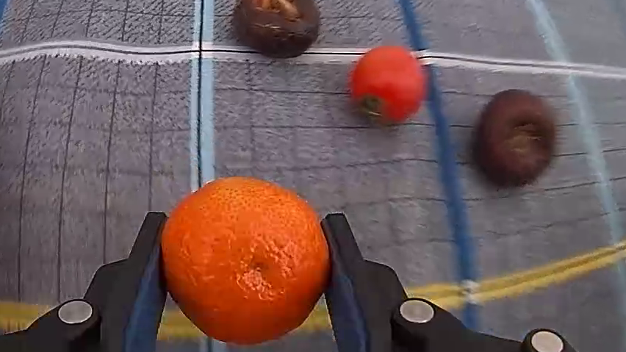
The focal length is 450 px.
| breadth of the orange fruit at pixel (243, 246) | 4 cm |
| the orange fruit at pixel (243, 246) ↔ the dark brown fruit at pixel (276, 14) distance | 11 cm |
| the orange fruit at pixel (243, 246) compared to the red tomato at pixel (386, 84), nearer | the orange fruit |
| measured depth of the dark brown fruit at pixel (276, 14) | 18 cm |
